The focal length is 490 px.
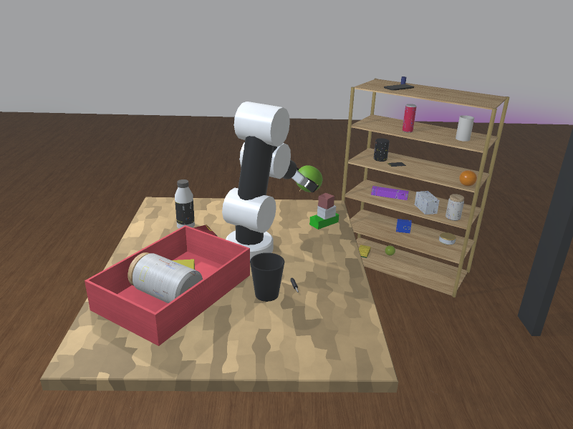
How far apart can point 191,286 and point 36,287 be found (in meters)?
1.87

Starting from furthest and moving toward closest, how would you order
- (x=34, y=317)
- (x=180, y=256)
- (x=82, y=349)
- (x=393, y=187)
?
(x=393, y=187) > (x=34, y=317) > (x=180, y=256) > (x=82, y=349)

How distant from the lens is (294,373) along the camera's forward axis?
892 mm

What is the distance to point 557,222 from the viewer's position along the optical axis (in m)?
2.10

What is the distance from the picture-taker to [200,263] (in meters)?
1.21

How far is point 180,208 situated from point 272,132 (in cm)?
37.4

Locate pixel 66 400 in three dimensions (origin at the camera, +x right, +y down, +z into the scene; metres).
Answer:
(-0.845, 0.713, 1.886)

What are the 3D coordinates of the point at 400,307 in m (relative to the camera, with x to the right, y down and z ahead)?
(0.574, 0.470, 2.471)

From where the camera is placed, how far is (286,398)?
1923mm

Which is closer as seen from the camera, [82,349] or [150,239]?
[82,349]

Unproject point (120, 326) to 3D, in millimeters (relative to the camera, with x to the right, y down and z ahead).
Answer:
(-336, 227, 996)

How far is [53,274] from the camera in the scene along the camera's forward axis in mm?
2646

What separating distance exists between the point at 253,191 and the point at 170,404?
43.69 inches

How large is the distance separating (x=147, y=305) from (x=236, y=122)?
46.6 centimetres

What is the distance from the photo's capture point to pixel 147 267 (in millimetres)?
1046

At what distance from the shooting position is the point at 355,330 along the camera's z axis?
3.296ft

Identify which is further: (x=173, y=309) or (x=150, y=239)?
(x=150, y=239)

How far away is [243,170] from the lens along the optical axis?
3.895ft

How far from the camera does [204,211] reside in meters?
1.48

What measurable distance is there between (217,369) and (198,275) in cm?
22.0

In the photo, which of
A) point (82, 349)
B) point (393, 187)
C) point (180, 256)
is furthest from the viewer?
point (393, 187)

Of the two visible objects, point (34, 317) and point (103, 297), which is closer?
point (103, 297)

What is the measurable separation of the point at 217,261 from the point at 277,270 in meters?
0.23
